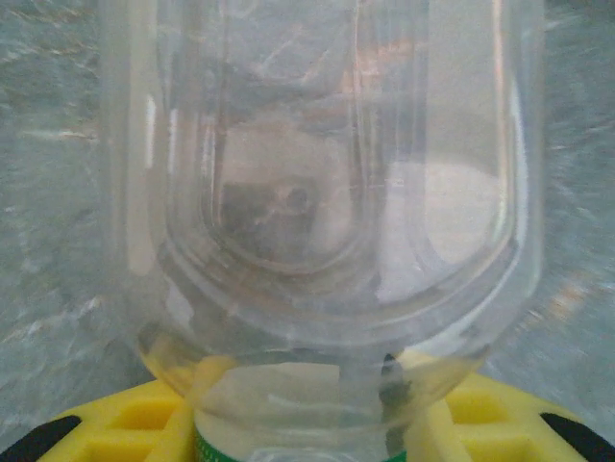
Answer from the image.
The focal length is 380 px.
Prompt: What is the distance between the camera and the point at (418, 33)? [mm] Roughly is fine. Digits only.
Response: 129

Prompt: Need depth of the point at (71, 233) from the camera. [mm] Roughly is fine. Digits only.
Response: 106

Prompt: Which object lies further away from the lens, the point at (375, 423) or the point at (558, 244)?
Response: point at (558, 244)

